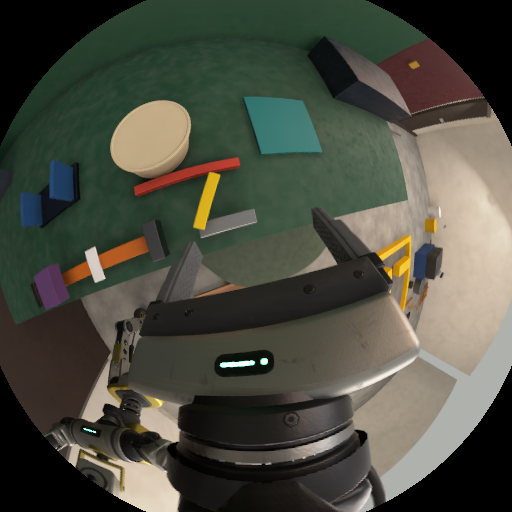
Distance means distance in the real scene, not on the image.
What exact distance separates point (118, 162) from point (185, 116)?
0.17 metres

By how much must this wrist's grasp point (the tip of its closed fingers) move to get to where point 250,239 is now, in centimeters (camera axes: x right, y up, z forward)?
(-1.1, 2.1, 26.8)

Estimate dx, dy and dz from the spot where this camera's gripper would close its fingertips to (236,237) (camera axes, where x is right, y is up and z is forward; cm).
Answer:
(-4.5, 2.5, 25.7)

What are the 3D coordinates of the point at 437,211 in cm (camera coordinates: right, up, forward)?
(447.5, 109.7, 226.9)

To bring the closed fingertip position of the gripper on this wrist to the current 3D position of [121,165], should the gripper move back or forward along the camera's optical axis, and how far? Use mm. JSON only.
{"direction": "forward", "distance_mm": 71}

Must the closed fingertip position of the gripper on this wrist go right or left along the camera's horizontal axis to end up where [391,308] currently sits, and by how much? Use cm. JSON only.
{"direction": "right", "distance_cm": 4.6}

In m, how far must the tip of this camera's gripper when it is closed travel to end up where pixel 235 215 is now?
0.19

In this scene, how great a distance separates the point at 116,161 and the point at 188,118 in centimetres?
17.2

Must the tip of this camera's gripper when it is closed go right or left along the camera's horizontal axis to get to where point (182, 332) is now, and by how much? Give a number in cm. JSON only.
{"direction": "left", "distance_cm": 2.7}

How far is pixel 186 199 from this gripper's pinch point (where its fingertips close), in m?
0.28

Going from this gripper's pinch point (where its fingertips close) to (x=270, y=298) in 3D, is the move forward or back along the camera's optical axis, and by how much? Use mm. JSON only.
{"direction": "back", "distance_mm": 90}

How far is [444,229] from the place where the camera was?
2355 mm

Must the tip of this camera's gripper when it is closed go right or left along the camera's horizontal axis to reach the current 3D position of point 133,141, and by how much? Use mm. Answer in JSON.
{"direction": "left", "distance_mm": 248}

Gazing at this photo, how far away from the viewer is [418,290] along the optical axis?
2.53m

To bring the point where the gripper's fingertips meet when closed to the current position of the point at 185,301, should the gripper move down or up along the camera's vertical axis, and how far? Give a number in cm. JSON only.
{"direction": "down", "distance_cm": 4.2}

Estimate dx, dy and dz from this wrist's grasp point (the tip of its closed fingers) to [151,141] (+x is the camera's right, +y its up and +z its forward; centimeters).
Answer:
(-20.6, 20.8, 8.3)

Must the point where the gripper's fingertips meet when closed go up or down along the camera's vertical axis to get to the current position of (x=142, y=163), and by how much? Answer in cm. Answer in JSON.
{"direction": "up", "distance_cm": 15.9}

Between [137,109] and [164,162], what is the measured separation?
178mm

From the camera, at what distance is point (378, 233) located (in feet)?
6.18

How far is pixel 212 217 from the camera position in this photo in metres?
0.38
